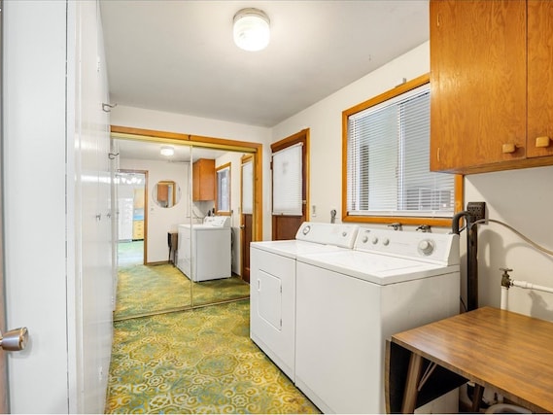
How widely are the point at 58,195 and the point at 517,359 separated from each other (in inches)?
64.4

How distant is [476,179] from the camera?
1672mm

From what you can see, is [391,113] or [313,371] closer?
[313,371]

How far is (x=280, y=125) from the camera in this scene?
3716 mm

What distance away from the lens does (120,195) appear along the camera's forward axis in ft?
10.5

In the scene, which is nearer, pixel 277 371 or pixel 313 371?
pixel 313 371

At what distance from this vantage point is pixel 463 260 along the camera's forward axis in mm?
1726

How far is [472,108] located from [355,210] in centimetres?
139

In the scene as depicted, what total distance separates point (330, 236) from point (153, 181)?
2470 mm

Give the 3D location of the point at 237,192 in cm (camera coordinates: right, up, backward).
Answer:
(-63, 23, -420)

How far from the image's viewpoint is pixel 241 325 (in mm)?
2823

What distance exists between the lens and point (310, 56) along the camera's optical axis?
6.90 feet

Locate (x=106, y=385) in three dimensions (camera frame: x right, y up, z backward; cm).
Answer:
(-112, -117, -168)

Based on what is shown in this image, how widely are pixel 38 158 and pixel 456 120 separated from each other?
1.75m

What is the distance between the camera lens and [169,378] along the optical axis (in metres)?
1.89

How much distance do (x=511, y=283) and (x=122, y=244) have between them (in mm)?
3768

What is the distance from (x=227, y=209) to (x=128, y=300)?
182 cm

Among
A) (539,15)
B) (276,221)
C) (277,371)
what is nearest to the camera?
(539,15)

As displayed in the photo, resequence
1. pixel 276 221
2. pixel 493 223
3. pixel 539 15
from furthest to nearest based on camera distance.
pixel 276 221 → pixel 493 223 → pixel 539 15

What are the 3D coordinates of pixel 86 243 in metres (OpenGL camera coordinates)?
(-0.72, -0.14, -0.96)

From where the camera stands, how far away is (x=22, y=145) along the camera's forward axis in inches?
28.5

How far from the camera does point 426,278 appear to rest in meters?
1.45

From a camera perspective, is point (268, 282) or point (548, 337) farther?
point (268, 282)
